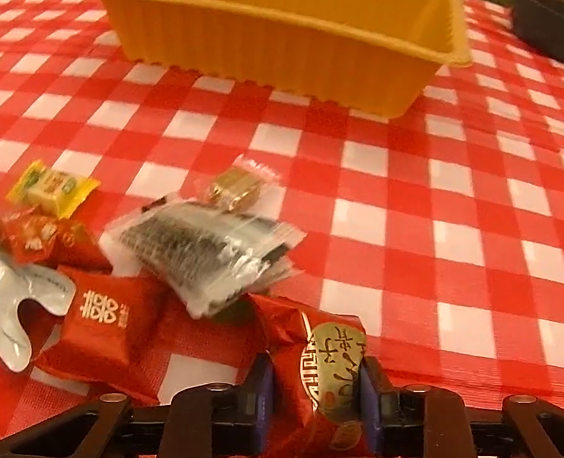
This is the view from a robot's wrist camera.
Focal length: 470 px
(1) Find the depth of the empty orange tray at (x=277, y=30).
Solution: ~278 mm
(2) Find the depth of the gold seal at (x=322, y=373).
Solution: ~123 mm
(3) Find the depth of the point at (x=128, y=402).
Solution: ~90 mm
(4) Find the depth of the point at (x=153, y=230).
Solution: ~198 mm
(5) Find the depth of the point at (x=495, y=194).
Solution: ~274 mm
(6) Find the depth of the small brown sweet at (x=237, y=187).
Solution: ~239 mm
